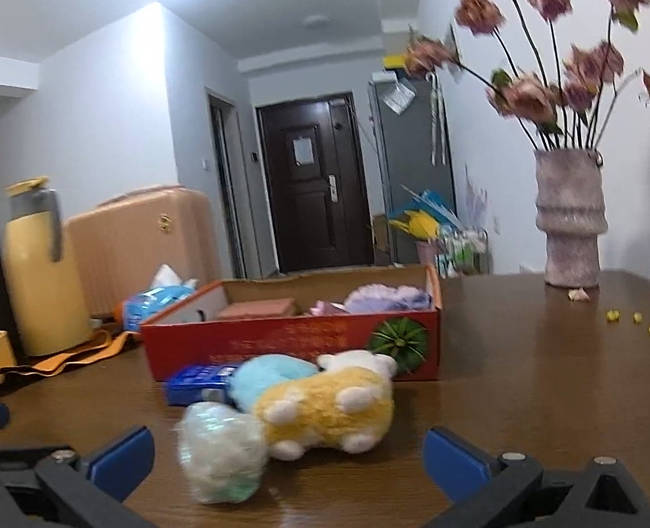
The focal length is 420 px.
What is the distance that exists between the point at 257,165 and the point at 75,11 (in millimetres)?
2841

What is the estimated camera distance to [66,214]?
306.3 centimetres

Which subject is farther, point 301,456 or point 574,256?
point 574,256

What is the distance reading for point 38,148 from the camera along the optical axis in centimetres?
300.4

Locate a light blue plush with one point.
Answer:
(267, 378)

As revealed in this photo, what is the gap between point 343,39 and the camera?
4.305 metres

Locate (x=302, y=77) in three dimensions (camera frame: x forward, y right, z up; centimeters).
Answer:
(475.1, -23.1, 226.7)

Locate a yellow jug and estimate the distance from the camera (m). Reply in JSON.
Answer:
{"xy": [42, 267], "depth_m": 0.597}

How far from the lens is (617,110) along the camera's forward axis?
2.300 ft

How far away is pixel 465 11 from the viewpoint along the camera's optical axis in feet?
1.752

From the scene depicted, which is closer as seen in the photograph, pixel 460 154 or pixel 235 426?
pixel 235 426

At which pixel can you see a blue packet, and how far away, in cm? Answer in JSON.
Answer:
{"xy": [196, 381], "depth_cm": 38.3}

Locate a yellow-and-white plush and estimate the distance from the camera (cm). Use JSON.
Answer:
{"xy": [330, 408], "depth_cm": 27.2}

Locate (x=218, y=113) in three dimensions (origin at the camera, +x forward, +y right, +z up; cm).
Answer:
(397.4, -103.5, 155.2)

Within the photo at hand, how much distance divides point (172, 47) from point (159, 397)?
11.015 feet

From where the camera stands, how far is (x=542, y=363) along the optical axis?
38.8cm

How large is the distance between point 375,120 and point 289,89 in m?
2.099

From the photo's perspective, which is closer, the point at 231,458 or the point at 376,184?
the point at 231,458

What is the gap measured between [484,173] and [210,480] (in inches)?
84.97

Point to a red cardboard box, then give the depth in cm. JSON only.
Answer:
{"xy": [290, 344], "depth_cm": 40.6}

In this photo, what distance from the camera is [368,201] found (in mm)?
4931

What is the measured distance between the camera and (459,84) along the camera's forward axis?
230.6cm
